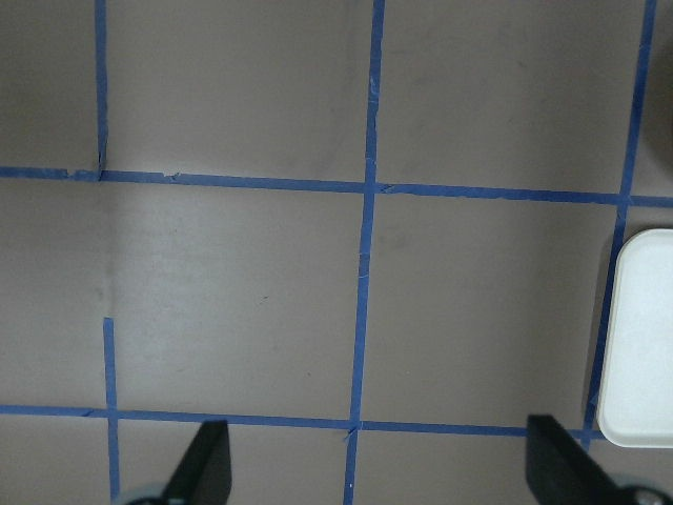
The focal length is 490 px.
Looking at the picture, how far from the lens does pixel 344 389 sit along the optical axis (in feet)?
1.620

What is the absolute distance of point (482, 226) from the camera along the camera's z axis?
0.464 meters

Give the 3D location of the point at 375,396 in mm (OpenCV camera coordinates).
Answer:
(38, 145, 495)

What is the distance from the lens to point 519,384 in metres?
0.493

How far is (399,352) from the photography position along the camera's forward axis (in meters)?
0.487

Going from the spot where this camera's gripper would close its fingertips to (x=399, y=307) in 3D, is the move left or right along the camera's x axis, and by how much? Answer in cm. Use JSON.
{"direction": "right", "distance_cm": 4.7}

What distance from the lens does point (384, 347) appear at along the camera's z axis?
19.12 inches

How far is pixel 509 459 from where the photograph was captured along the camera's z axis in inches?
19.99

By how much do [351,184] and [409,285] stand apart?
112 millimetres

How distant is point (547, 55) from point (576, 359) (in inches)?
11.50

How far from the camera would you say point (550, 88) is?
0.440 m

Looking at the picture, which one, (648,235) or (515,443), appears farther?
(515,443)

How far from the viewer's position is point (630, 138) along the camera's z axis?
44.9 centimetres

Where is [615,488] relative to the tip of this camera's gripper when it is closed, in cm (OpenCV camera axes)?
(5.1, -0.4, -5.0)

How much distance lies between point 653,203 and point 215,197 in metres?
0.413

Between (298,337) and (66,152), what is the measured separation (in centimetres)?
27.7

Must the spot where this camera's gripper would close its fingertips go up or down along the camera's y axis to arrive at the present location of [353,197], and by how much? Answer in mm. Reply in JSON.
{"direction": "up", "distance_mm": 109}

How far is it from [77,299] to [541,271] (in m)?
0.450

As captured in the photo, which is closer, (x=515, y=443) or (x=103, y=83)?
(x=103, y=83)

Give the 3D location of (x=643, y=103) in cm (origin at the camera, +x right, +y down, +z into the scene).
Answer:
(27.7, -13.6, 44.3)

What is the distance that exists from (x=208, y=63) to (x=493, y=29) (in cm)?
25.4

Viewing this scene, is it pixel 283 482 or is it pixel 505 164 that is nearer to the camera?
pixel 505 164

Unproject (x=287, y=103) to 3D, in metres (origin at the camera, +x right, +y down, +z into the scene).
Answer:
(-0.046, -0.135, 0.443)

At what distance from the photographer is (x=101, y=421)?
499 millimetres

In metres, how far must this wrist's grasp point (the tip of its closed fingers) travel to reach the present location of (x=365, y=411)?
0.354
